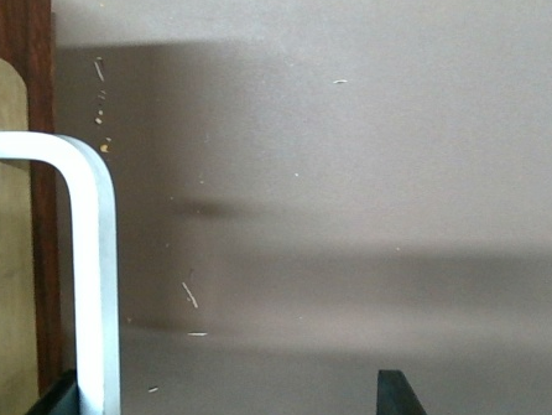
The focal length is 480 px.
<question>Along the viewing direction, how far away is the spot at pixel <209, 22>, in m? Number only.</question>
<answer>0.263</answer>
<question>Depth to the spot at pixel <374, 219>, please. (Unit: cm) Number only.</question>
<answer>26.4</answer>
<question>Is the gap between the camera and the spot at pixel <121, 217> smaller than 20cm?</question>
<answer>nope</answer>
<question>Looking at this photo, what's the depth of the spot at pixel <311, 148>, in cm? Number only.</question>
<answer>26.4</answer>
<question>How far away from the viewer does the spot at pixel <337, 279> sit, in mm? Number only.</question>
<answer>271</answer>
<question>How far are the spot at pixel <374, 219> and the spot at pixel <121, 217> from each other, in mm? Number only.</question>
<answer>147</answer>
